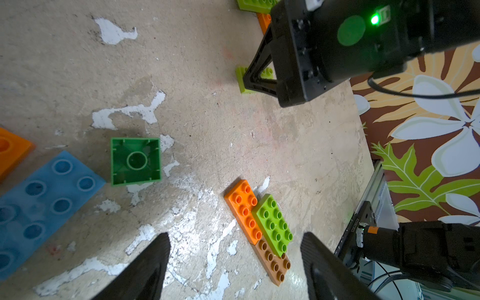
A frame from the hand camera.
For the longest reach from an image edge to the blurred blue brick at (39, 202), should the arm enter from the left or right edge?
right
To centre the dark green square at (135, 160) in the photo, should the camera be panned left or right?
left
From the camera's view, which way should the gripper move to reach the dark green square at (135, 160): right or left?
left
